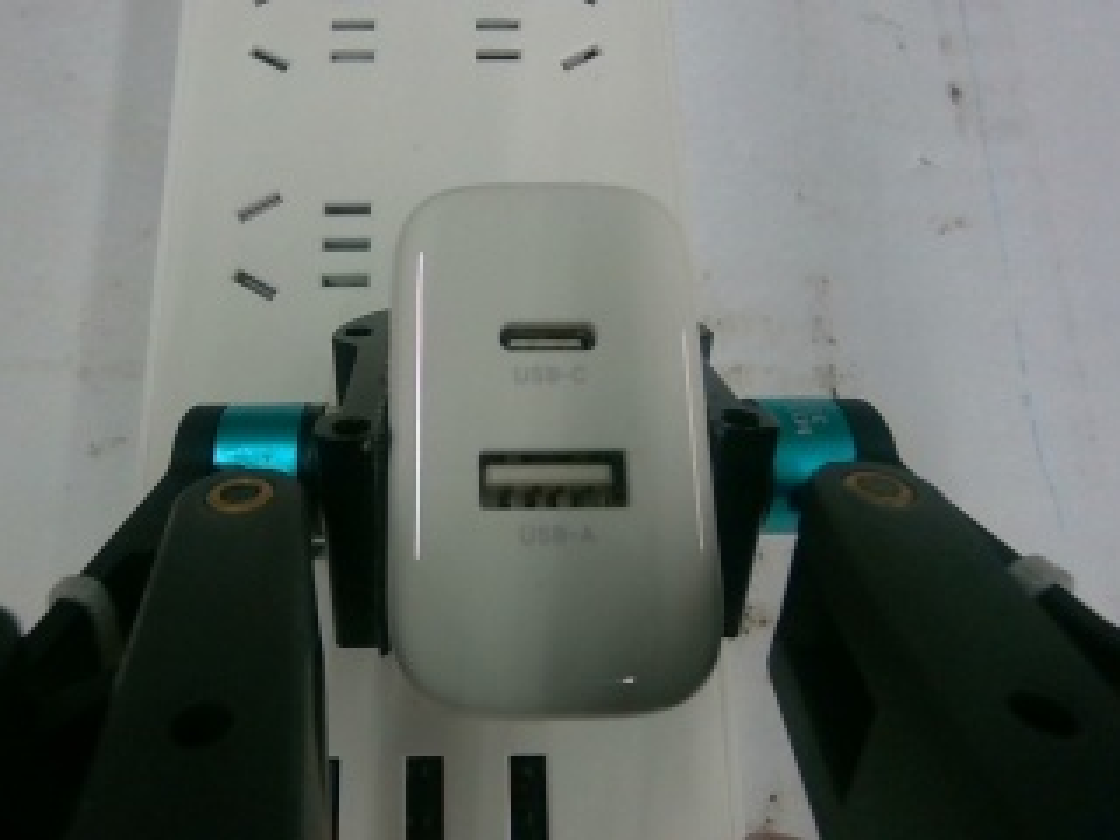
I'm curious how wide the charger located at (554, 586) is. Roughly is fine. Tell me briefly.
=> 3 centimetres wide.
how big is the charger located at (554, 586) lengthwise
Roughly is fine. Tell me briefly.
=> Roughly 6 centimetres at its longest.
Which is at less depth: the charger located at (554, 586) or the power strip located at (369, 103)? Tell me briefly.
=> It looks like the charger is nearer.
